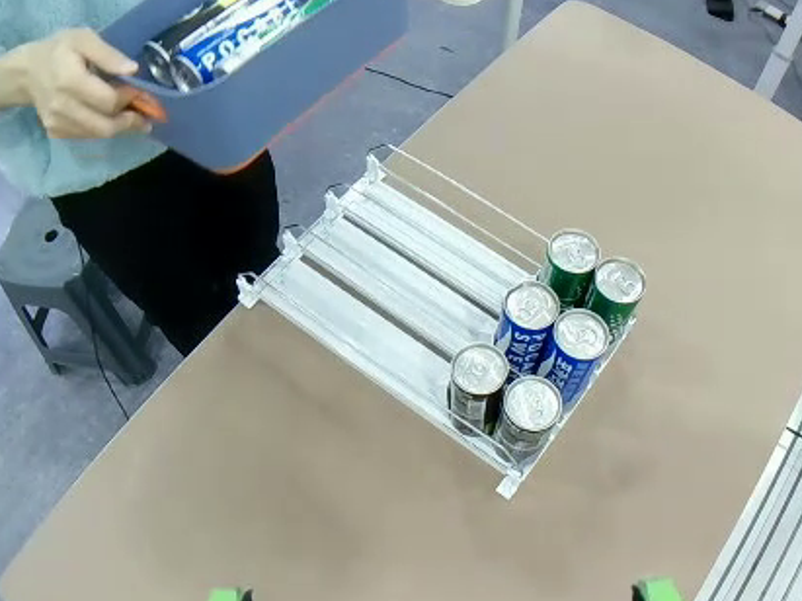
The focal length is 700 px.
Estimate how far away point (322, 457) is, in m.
0.714
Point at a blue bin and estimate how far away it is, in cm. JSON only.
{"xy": [219, 123], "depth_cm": 54.9}
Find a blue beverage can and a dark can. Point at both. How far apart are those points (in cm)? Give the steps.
Blue beverage can: at (531, 305), depth: about 63.4 cm
Dark can: at (479, 367), depth: about 62.5 cm
Difference across the image: about 7.5 cm
Depth difference = 63.4 - 62.5 = 0.9 cm
Distance = sqrt(difference across the image^2 + depth difference^2) = sqrt(7.5^2 + 0.9^2) = 7.6 cm
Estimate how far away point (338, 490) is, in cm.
70.1
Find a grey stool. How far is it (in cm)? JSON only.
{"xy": [45, 276], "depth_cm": 131.9}
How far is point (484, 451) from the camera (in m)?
0.712
